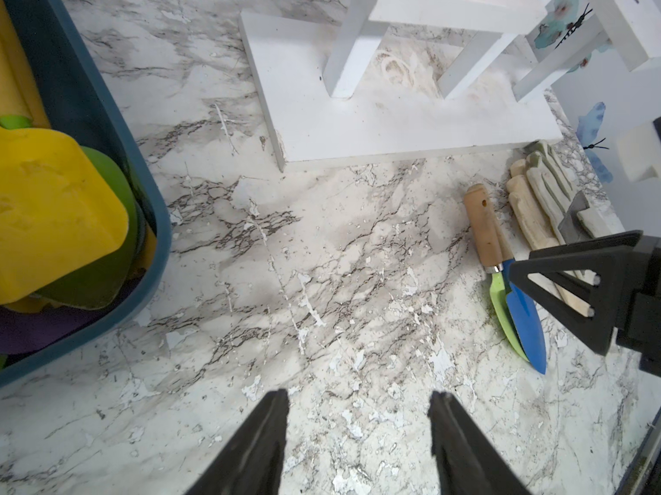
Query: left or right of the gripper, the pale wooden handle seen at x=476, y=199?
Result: right
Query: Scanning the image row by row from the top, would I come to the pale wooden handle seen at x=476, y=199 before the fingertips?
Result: yes
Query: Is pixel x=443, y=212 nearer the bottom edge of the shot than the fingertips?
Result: no
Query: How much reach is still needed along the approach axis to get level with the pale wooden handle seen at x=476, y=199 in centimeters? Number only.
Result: 24
